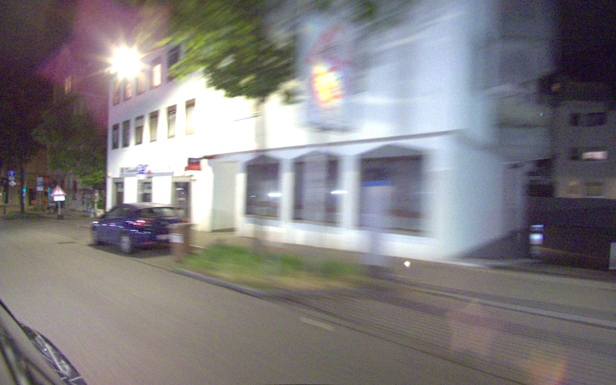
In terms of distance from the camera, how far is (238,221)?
14618mm

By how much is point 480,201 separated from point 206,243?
8732mm

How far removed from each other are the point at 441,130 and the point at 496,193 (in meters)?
5.66

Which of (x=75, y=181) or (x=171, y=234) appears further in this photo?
(x=75, y=181)

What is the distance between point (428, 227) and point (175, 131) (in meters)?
13.3

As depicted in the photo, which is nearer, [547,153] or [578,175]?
[547,153]

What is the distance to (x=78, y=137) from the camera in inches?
875

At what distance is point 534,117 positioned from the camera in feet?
28.6

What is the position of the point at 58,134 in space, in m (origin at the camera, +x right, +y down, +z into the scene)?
(-16.53, -3.76, 21.64)

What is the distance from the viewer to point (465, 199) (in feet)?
26.9

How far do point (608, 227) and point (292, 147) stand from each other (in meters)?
21.1

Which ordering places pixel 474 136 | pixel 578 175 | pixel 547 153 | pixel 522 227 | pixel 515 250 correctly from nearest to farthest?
pixel 474 136
pixel 547 153
pixel 515 250
pixel 522 227
pixel 578 175

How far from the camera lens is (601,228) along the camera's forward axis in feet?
73.2

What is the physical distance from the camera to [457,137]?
745cm

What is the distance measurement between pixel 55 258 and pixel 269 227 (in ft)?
20.0

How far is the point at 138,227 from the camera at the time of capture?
352 inches

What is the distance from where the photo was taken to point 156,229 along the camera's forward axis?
9.25 metres

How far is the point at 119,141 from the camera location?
2042cm

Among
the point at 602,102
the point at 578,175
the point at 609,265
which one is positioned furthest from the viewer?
the point at 578,175

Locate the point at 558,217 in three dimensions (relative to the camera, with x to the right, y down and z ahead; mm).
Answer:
(16246, 1590, 20397)

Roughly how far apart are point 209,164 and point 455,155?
9.70 meters

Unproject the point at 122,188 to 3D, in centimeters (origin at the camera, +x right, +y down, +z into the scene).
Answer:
(-1123, -20, 1993)

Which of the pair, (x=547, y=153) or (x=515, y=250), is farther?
(x=515, y=250)
